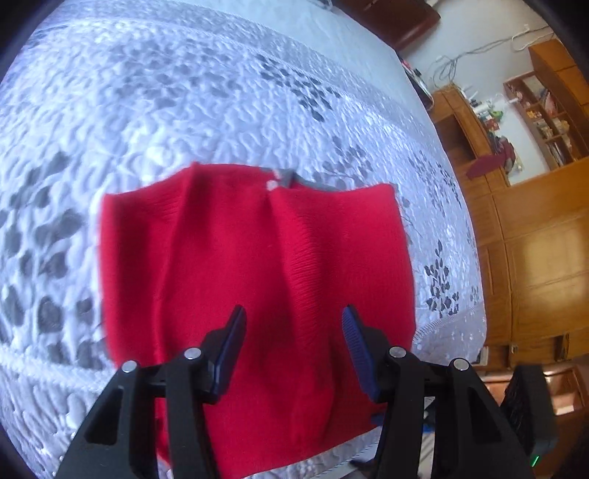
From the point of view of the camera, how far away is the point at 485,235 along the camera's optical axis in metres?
1.206

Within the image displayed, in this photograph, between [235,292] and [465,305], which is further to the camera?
[465,305]

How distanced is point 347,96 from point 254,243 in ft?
1.395

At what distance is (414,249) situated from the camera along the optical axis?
34.9 centimetres

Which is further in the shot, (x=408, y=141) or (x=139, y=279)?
(x=408, y=141)

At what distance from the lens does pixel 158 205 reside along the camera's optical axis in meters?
0.147

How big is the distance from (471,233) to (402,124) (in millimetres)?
456

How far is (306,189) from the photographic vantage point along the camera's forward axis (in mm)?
234

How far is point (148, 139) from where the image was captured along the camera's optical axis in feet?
0.531

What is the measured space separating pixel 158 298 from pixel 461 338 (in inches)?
24.04

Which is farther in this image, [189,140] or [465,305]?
[465,305]

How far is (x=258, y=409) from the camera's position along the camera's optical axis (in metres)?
0.141

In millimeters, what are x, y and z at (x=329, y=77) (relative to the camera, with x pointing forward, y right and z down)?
(389, 78, -386)

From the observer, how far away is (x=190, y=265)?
0.481ft

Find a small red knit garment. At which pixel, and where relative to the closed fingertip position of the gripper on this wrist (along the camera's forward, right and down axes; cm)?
(258, 258), offset (4.1, -2.7, -2.9)

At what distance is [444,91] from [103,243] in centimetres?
254.1

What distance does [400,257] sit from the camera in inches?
10.01

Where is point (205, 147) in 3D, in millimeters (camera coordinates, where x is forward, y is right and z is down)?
(198, -89, -103)
